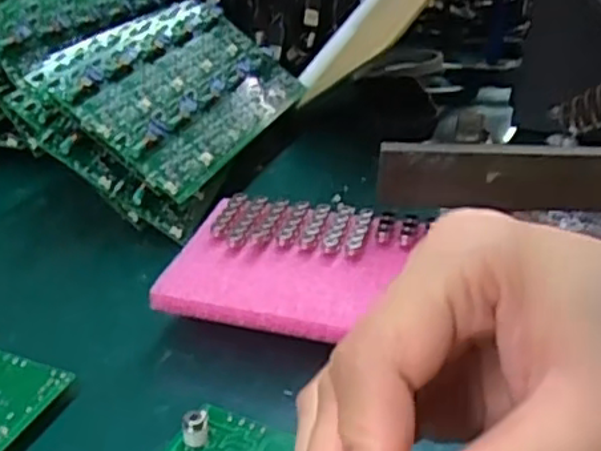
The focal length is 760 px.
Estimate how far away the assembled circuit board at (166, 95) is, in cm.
52.1
